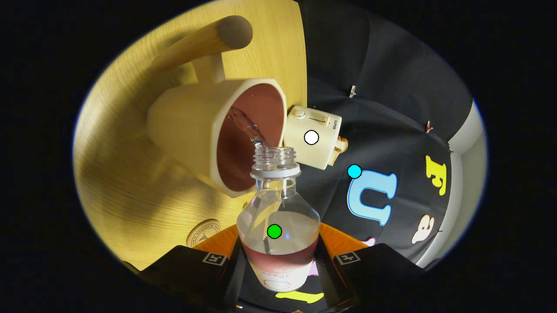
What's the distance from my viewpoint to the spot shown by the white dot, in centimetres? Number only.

36.4

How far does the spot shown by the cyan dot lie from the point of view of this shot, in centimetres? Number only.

68.4

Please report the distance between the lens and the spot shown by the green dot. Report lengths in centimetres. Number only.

8.3

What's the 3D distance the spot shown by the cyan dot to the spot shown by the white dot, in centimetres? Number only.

46.1

